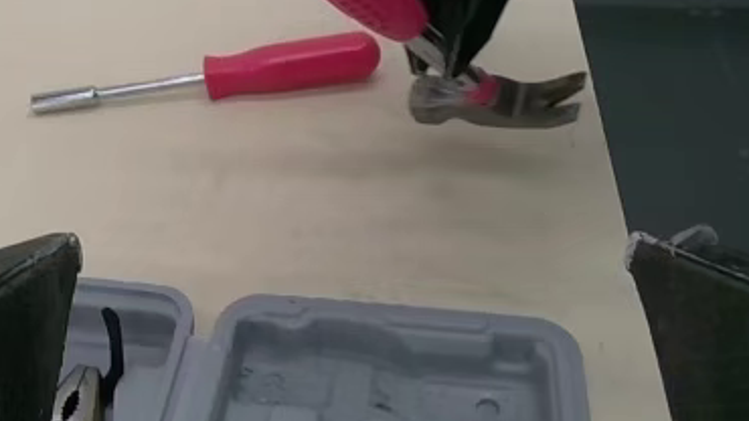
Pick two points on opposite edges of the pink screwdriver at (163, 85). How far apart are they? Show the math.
Real span ≈ 17.0 cm
Endpoints: (30, 106), (379, 53)
Span in the image = √((379 - 30)² + (106 - 53)²) = 353 px
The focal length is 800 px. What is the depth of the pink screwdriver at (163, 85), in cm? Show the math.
Depth = focal length × real span / span in the image = 800 × 17.0 / 353 = 38.5 cm
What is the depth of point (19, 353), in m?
0.078
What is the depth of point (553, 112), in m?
0.323
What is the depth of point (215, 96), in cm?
38.3
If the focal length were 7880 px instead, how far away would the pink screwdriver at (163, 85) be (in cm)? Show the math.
Depth = focal length × real span / span in the image = 7880 × 17.0 / 353 = 379.5 cm
